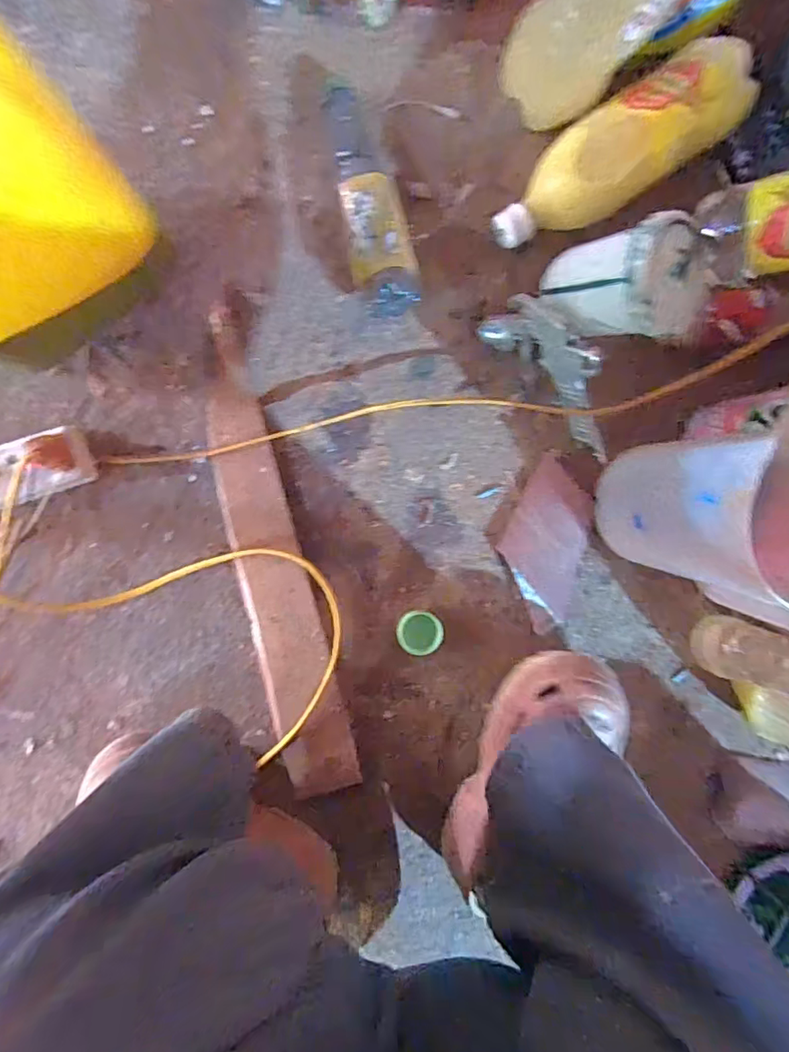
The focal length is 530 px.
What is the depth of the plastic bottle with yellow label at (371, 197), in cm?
48.2
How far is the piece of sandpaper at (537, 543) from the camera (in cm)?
53.5
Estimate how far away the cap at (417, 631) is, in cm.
53.7
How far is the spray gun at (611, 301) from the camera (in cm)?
47.0
